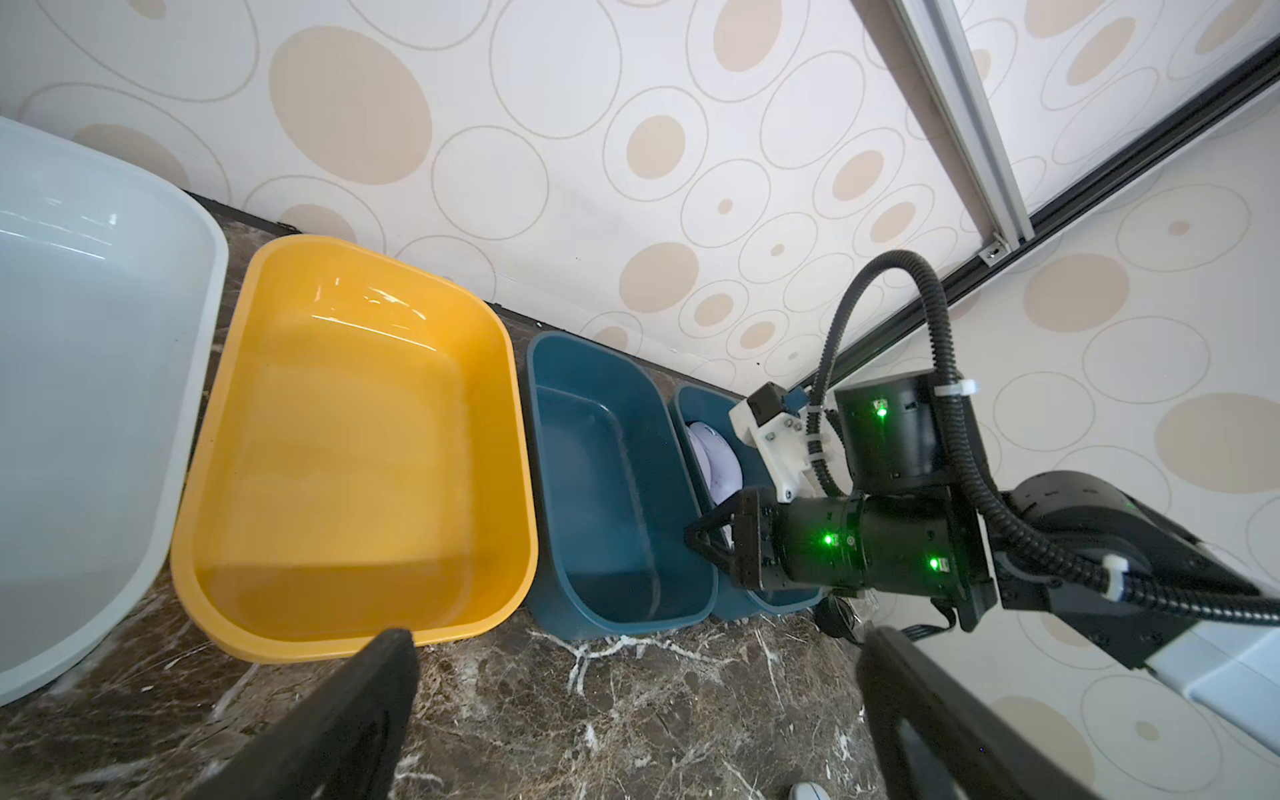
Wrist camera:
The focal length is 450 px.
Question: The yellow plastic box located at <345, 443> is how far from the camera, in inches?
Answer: Roughly 11.7 in

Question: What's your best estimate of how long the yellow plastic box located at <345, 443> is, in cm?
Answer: Roughly 24.9 cm

